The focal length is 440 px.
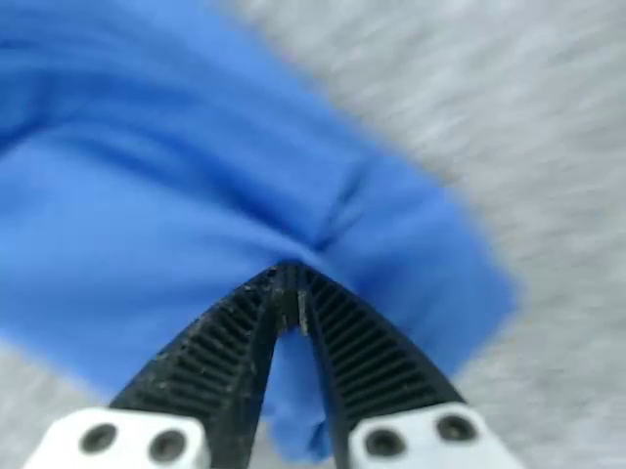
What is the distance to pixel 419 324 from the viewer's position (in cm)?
14.5

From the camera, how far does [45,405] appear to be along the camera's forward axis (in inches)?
5.96

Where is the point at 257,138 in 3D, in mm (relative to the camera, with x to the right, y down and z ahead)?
(-14, -25, 124)

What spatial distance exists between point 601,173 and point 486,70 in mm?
52

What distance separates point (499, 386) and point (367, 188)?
9.6cm

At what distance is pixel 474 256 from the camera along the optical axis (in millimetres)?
139

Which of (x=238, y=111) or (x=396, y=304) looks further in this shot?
(x=396, y=304)

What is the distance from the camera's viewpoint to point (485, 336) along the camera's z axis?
0.150m

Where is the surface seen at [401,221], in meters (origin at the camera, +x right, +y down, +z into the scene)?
(0.028, -0.002, 0.134)

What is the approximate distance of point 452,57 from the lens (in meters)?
0.120

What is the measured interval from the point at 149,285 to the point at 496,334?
11.9 cm

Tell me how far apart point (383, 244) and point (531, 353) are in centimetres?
7.6

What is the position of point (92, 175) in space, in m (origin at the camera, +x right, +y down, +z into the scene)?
(-0.059, -0.015, 0.123)

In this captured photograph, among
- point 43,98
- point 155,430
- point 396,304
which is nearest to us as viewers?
point 155,430

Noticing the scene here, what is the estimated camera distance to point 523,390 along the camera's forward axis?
0.168m

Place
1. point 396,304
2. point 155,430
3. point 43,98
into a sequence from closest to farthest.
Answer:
1. point 155,430
2. point 43,98
3. point 396,304

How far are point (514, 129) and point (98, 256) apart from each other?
0.417 feet

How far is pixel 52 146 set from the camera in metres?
0.120

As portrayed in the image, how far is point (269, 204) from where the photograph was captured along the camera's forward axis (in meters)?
0.130

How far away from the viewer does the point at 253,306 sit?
11.3cm

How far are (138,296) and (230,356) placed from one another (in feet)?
0.174

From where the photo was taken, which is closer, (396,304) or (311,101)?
(311,101)

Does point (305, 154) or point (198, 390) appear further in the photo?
point (305, 154)
